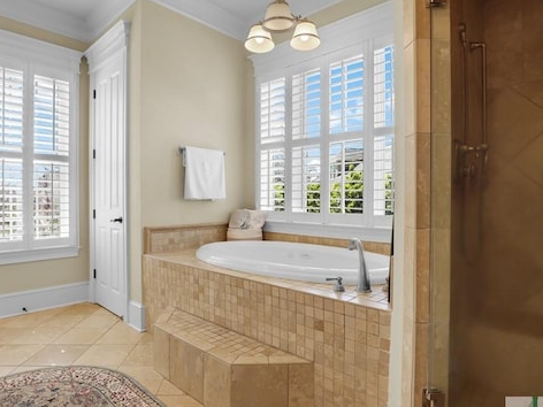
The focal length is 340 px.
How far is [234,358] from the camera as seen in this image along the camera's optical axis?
162 centimetres

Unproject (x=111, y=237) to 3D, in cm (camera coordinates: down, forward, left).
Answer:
(31, 302, 147)

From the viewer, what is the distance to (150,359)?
2170 millimetres

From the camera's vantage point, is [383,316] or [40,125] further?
[40,125]

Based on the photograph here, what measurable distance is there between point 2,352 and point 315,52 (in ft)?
10.8

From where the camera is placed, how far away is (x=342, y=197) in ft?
9.50

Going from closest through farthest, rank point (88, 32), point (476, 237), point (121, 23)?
point (476, 237)
point (121, 23)
point (88, 32)

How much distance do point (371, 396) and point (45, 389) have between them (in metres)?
1.67

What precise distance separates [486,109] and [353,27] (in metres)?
1.63

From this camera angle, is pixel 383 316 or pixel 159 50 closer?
pixel 383 316

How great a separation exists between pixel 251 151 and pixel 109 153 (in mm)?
1365

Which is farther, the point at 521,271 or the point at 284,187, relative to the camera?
the point at 284,187

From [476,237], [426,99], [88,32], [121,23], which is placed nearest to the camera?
[426,99]

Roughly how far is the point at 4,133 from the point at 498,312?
373 centimetres

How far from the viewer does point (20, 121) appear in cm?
292

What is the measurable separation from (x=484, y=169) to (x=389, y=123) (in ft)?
3.97

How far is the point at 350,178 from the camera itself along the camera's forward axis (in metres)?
2.86

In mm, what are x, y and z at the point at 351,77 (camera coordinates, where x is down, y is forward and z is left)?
(-1031, 2798, -648)

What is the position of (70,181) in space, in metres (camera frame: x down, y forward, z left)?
(-0.22, 3.25, 1.99)

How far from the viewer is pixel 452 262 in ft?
4.22

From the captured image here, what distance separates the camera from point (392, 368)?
135 cm

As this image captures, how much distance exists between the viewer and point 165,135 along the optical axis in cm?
284

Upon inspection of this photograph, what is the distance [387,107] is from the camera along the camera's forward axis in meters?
2.63
